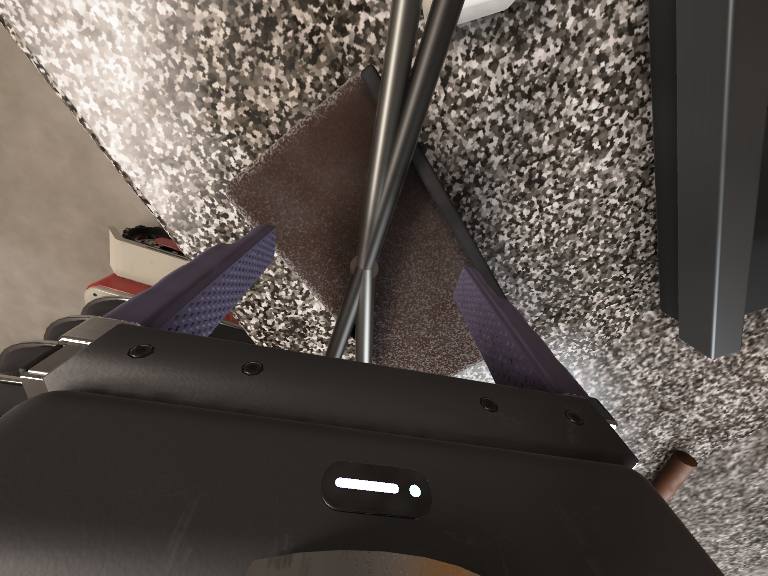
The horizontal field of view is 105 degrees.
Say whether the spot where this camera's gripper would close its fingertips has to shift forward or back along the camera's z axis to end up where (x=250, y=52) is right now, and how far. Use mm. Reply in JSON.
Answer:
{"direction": "forward", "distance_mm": 50}

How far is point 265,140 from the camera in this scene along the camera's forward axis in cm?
28.8

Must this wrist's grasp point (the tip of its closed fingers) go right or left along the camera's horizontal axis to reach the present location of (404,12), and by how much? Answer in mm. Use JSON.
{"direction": "right", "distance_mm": 20}

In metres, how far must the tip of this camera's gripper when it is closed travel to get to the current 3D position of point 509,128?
0.205

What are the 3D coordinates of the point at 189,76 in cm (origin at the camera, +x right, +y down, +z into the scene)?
(-17.2, -18.7, 26.4)

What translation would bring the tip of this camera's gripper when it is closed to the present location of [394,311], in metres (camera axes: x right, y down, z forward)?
(0.020, 0.039, 0.063)

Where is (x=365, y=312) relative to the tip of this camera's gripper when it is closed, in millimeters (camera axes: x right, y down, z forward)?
(-5, 38, 38)

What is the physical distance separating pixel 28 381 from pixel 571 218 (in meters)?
0.398

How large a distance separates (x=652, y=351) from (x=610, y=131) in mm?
308

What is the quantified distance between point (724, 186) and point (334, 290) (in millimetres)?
326

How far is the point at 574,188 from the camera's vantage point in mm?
313

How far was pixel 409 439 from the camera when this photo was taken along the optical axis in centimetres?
6.1

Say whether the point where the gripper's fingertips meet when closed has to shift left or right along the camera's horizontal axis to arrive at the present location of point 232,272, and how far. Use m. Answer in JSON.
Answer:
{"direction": "left", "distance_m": 0.059}

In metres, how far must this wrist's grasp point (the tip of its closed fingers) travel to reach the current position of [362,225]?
0.027

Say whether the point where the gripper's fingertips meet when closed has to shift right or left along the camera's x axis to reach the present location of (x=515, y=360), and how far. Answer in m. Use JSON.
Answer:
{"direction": "right", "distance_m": 0.066}

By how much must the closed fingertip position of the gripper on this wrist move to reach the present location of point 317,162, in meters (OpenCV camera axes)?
(-0.038, -0.073, 0.007)

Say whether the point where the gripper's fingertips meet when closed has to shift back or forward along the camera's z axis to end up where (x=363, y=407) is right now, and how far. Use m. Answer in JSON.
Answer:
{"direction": "back", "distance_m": 0.141}

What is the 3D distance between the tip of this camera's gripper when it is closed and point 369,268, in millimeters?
18

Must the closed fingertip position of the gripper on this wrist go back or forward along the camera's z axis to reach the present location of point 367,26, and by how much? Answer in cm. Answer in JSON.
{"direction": "forward", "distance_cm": 4.4}

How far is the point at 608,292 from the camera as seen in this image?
1.211ft
